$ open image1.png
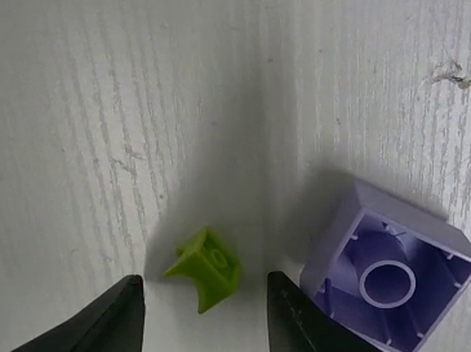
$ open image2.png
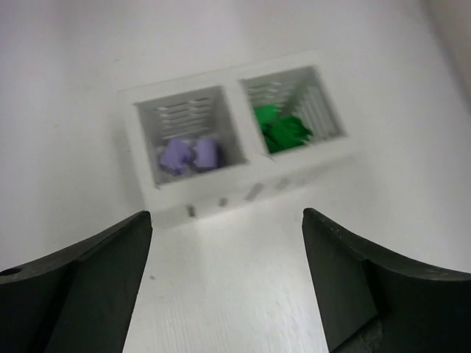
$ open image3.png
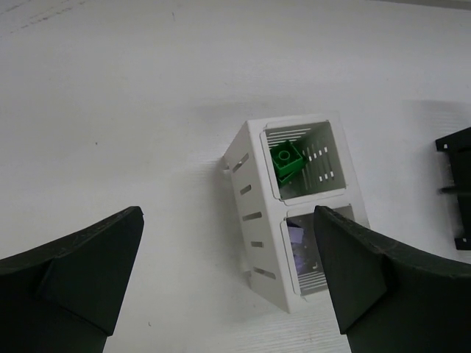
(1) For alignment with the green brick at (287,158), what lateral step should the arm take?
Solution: 6.5 centimetres right.
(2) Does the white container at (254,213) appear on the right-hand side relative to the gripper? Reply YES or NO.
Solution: YES.
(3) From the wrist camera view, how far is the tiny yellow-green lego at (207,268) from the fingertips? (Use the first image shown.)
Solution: 0.8 centimetres.
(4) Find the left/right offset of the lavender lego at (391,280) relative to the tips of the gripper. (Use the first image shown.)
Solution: 4.7 centimetres right.
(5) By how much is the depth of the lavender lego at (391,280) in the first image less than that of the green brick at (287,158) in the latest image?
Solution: 21.5 centimetres.
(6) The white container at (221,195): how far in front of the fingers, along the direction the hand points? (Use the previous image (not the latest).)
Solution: 6.1 centimetres.
